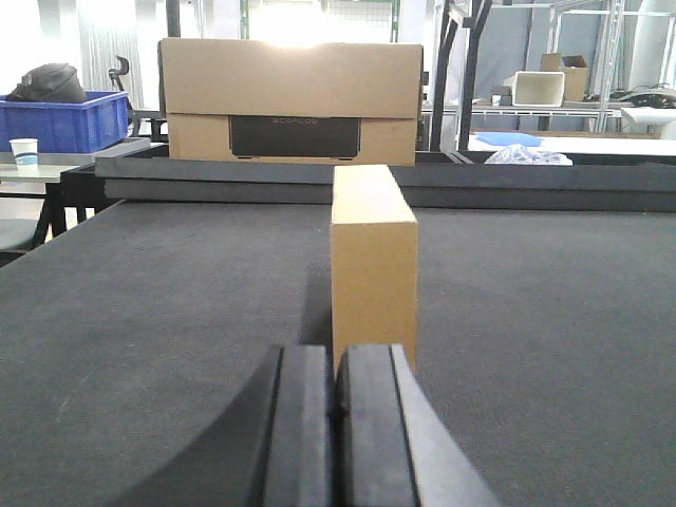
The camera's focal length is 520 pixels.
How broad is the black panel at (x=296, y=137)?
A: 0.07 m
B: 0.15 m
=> A: 0.07 m
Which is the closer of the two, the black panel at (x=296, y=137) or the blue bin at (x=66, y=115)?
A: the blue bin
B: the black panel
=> B: the black panel
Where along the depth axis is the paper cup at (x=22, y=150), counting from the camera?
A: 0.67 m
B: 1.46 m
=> B: 1.46 m
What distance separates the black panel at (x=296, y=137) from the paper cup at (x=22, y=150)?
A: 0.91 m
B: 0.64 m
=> A: 0.91 m
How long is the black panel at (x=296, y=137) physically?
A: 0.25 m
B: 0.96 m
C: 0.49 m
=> A: 0.25 m
